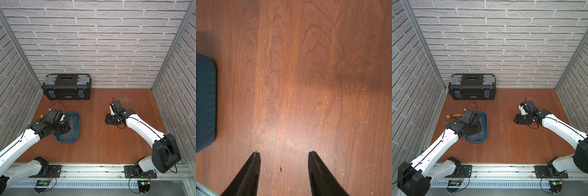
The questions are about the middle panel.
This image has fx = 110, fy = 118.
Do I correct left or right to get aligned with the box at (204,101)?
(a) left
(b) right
a
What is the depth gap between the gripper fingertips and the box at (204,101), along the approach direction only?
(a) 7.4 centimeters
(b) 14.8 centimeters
b
